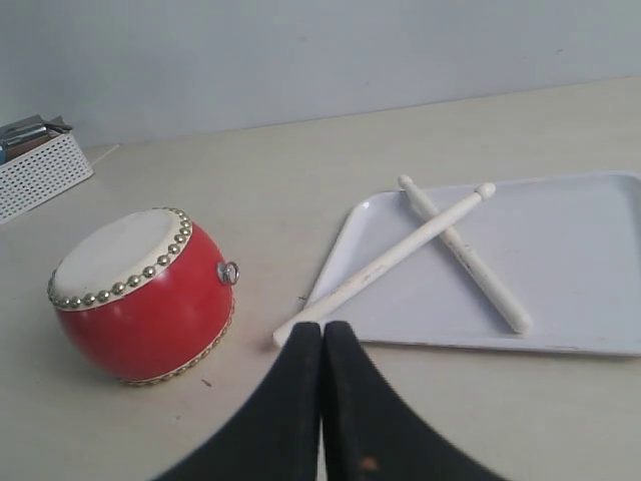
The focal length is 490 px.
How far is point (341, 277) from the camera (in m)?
0.444
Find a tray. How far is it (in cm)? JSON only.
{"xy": [559, 237], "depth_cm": 39.2}
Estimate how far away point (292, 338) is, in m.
0.105
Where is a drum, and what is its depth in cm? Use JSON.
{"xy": [141, 296], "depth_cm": 36.7}
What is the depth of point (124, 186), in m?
0.840
